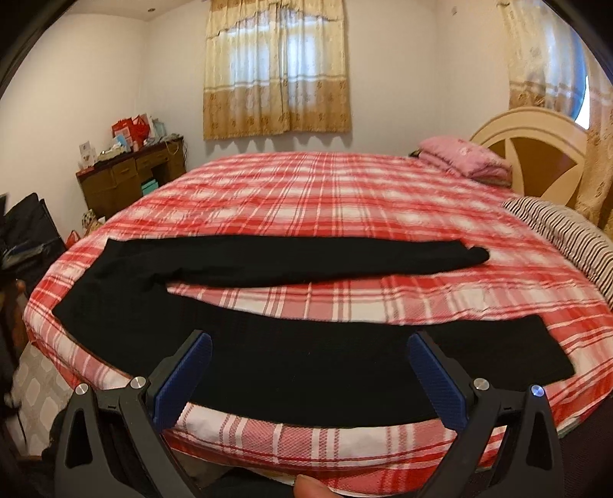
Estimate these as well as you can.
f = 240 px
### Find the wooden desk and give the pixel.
<127, 176>

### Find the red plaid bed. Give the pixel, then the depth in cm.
<326, 199>, 64.7 cm

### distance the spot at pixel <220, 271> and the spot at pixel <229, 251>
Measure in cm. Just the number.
6.3

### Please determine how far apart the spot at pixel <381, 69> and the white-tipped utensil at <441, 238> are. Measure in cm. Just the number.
No white-tipped utensil visible.

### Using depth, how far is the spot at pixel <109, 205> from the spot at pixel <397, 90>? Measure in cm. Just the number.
282.8

